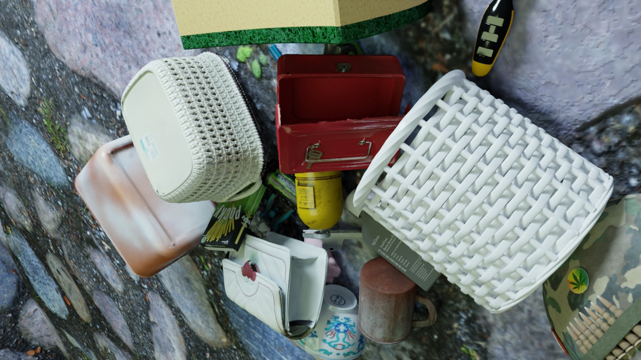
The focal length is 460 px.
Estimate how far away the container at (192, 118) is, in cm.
74.3
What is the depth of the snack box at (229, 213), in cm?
81.2
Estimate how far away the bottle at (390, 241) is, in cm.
67.6
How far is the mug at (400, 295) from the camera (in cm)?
71.2
